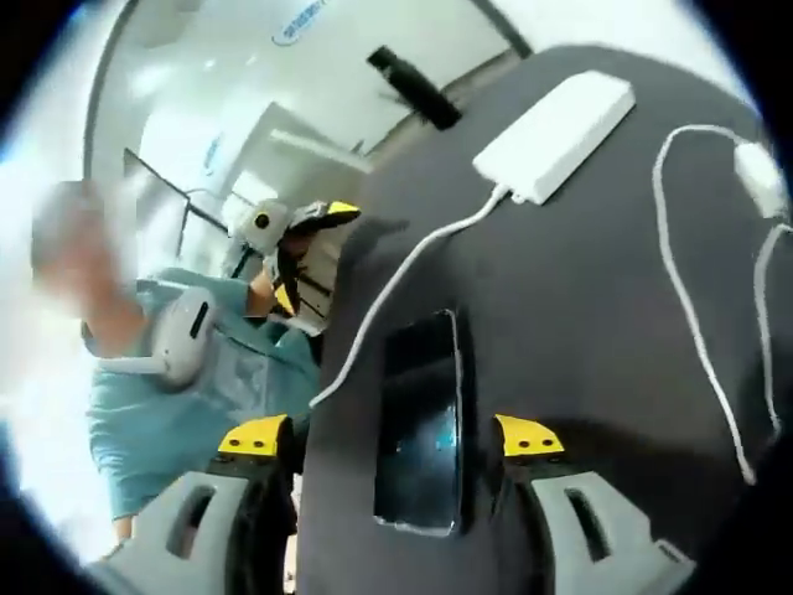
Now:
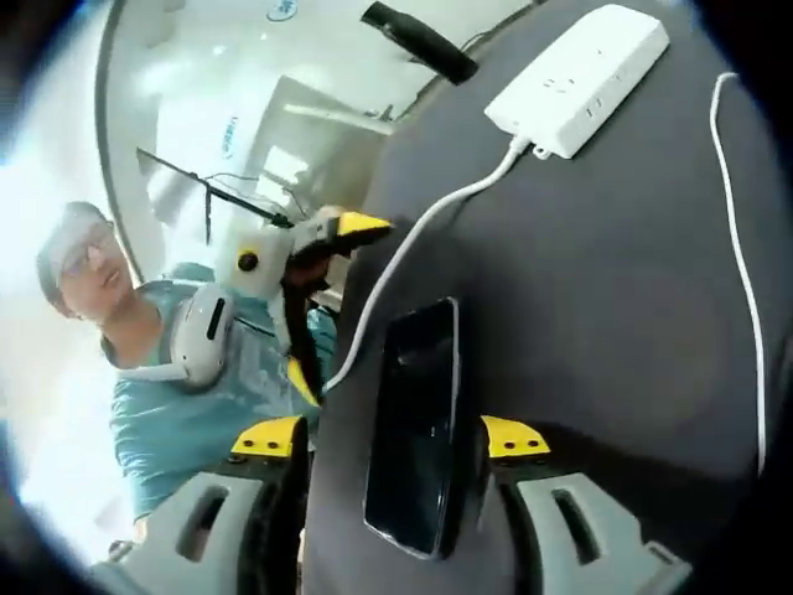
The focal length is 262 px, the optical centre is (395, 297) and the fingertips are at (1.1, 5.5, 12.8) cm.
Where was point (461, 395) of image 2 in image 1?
[463, 387]
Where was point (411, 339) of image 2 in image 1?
[414, 343]
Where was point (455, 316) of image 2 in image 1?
[453, 324]
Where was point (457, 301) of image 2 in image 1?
[454, 313]
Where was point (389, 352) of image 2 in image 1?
[394, 354]
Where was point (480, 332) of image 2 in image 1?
[473, 337]
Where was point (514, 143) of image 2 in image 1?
[496, 189]
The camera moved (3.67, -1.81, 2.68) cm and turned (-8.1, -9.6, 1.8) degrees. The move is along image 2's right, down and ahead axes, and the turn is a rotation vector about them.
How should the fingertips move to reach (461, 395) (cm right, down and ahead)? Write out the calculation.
In image 1: (463, 387)
Lens distortion: small
Without the rotation = (463, 387) rotated by (8.1, 9.6, -1.8) degrees = (511, 348)
Shift in x = 511 - 461 = 50 px
Pixels from centre = 511 - 395 = 116 px
Depth = (focal length × move right - pixels from centre × move ahead) / shift = (262 × 3.67 - 116 × 2.68) / 50 = (961.54 - 310.88) / 50 = 650.66 / 50 = 13.0 cm
Right of the camera ≈ 3.5 cm
Down from the camera ≈ 5.3 cm
From the fingertips = (right, down, depth) - fingertips = (3.5, 5.3, 13.0) - (1.1, 5.5, 12.8) = (2.4, -0.2, 0.2) cm
Between the fingers? maybe
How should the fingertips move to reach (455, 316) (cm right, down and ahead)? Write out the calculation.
In image 1: (453, 324)
Lens distortion: small
Without the rotation = (453, 324) rotated by (8.1, 9.6, -1.8) degrees = (501, 285)
Shift in x = 501 - 455 = 46 px
Pixels from centre = 501 - 395 = 106 px
Depth = (focal length × move right - pixels from centre × move ahead) / shift = (262 × 3.67 - 106 × 2.68) / 46 = (961.54 - 284.08) / 46 = 677.46 / 46 = 14.7 cm
Right of the camera = (x - centre x) × depth / focal length = (455 - 395) × 14.7 / 262 = 3.4 cm
Down from the camera = (y - centre y) × depth / focal length = (316 - 297) × 14.7 / 262 = 1.1 cm
From the fingertips = (right, down, depth) - fingertips = (3.4, 1.1, 14.7) - (1.1, 5.5, 12.8) = (2.3, -4.4, 1.9) cm
Between the fingers? no
